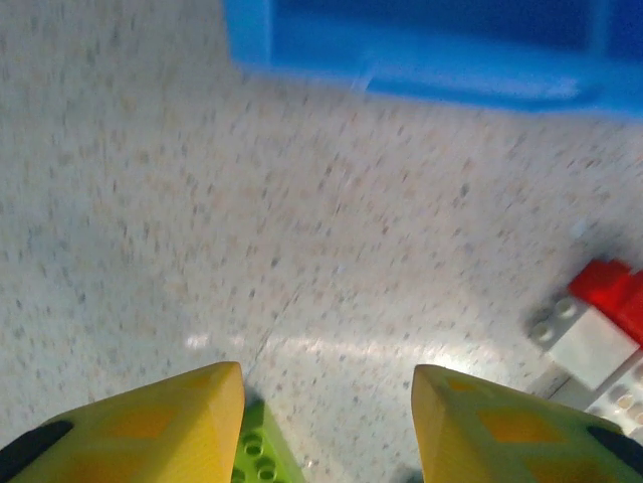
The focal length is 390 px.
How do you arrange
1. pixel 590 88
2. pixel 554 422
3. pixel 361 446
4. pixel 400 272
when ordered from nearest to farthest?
pixel 554 422 < pixel 590 88 < pixel 400 272 < pixel 361 446

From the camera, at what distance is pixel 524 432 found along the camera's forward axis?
6.8 centimetres

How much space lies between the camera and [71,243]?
0.175 m

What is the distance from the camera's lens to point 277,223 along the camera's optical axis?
0.180 meters

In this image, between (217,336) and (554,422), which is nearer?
(554,422)

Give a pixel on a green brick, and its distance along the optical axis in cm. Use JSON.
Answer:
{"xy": [256, 453], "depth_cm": 18.8}

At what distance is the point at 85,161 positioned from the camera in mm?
167

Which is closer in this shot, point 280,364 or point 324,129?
point 324,129

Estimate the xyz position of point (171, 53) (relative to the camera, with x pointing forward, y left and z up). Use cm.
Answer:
(15.9, 6.1, 7.6)

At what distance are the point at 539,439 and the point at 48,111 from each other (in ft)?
0.649

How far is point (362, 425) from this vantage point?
0.212m

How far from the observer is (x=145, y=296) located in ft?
0.604

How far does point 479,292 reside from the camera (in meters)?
0.197

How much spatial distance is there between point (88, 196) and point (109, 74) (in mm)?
52

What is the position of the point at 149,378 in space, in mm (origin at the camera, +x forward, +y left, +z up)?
(195, 87, -69)

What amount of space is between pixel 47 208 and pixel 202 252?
0.227 ft

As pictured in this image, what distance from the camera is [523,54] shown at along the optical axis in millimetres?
119

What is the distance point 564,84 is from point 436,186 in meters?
0.068
